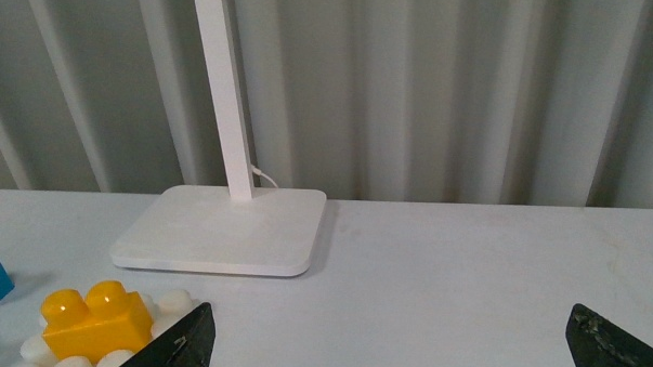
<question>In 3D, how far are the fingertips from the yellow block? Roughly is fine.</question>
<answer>Looks like 261mm.</answer>
